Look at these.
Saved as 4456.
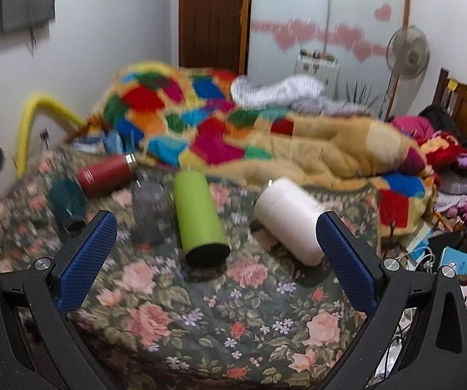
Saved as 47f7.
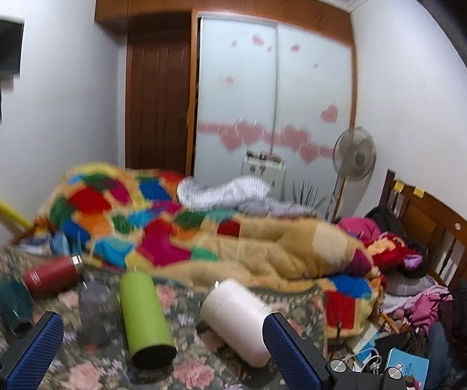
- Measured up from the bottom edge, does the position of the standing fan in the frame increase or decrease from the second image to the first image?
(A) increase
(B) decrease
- (A)
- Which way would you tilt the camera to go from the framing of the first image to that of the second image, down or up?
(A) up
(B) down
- (A)
